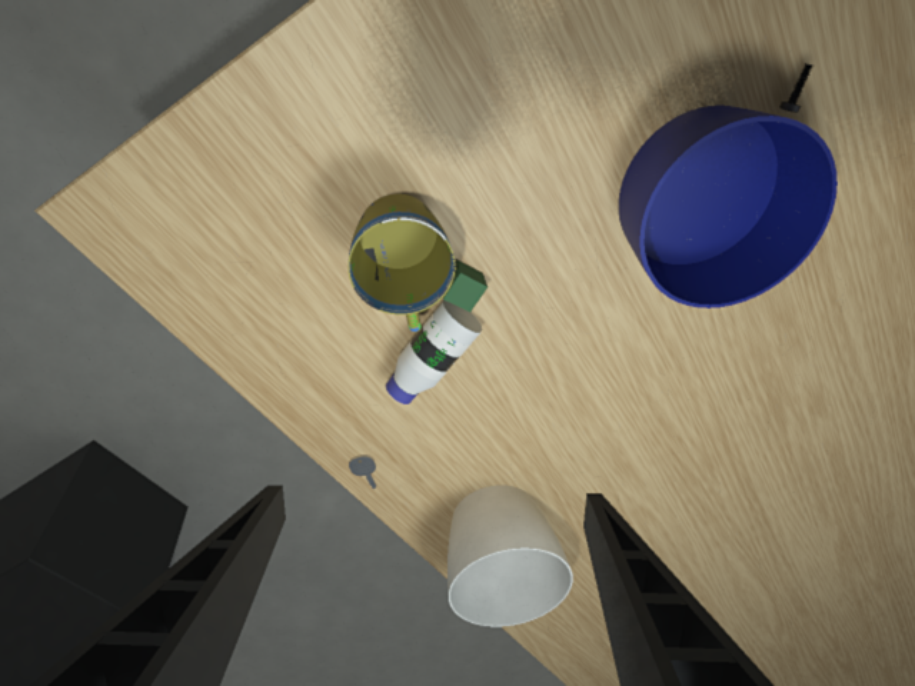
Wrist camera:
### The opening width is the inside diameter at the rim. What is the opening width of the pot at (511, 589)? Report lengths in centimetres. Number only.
12.9

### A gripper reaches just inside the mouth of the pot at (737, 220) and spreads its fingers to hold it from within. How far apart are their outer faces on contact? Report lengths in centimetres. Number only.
14.9

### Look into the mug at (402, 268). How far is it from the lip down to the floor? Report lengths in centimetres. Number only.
6.6

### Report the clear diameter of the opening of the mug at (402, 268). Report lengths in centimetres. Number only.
7.7

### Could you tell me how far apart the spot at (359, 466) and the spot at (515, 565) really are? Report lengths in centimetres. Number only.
23.3

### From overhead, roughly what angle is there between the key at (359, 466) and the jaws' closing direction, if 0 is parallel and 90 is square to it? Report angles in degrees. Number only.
74

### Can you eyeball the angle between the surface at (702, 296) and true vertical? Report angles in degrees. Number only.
5

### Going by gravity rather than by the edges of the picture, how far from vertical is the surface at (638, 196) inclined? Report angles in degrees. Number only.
6

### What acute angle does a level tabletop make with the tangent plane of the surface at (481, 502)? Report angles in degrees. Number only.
76

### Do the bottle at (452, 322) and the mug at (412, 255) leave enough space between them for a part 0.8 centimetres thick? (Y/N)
Y.

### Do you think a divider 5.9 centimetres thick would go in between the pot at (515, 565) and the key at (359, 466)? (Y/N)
Y.

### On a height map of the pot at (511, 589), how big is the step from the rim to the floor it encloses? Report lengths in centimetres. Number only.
9.6

